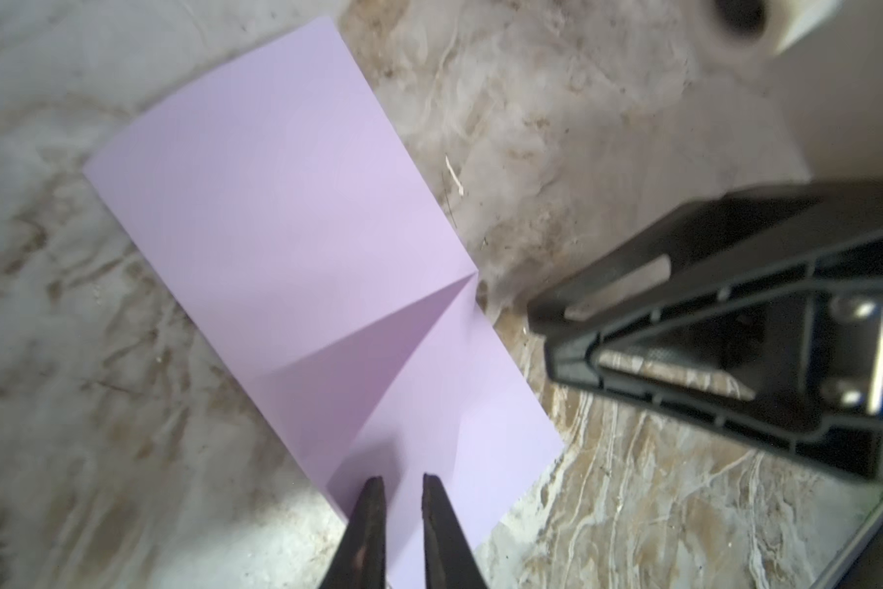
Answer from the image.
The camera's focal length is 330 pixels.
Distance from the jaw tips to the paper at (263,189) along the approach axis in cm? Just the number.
7.3
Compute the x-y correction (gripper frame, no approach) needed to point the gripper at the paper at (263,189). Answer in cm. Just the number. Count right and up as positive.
-5.3, 6.9
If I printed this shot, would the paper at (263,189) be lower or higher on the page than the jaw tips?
higher
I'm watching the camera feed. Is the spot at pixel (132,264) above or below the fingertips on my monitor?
above
